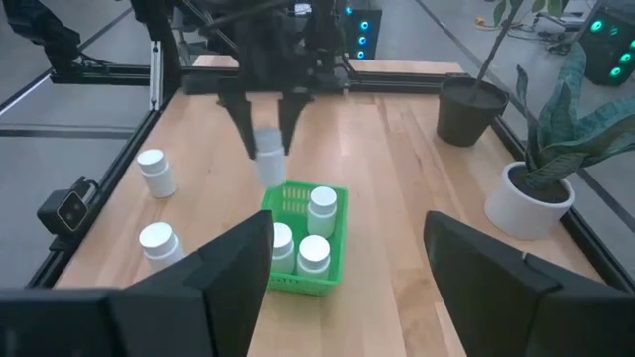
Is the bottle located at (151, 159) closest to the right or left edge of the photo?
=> Left.
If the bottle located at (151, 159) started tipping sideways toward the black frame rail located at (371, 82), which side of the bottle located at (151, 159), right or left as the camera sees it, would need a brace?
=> Right.
